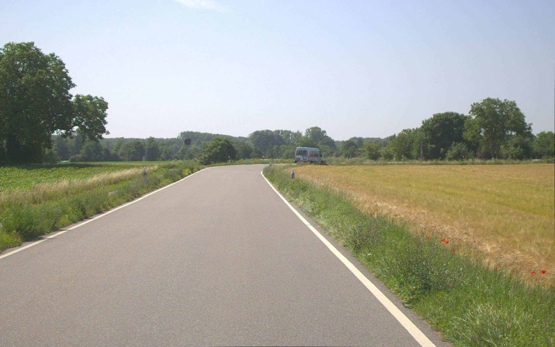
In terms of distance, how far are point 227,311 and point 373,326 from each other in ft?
5.11

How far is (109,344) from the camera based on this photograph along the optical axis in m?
8.10

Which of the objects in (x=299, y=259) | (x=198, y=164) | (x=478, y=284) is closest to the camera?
(x=478, y=284)

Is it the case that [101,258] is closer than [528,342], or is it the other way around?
[528,342]

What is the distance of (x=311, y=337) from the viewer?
8540 millimetres

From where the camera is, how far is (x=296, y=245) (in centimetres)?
1743

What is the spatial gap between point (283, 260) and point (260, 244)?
2.85 metres

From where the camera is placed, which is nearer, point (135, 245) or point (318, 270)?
point (318, 270)

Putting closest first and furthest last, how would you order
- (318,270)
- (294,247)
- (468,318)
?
(468,318) → (318,270) → (294,247)

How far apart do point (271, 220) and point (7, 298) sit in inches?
560

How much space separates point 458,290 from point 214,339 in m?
2.48

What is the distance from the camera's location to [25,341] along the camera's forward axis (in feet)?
27.4

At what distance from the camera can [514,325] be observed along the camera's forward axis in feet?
25.6

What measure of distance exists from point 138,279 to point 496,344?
19.7ft

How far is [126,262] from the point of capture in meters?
14.7

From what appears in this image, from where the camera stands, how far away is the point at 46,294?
1122 centimetres

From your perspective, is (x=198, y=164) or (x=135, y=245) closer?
(x=135, y=245)

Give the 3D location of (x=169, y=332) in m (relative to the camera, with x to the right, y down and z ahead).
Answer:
(-0.93, 1.40, 8.63)

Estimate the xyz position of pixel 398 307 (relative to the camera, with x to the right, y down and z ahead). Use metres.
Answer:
(1.28, 1.43, 10.35)

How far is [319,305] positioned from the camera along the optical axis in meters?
10.4

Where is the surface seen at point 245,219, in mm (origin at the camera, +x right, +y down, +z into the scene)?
(-754, 1230, 24591)

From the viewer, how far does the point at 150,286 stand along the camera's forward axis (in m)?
11.7

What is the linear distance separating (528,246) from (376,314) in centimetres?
867
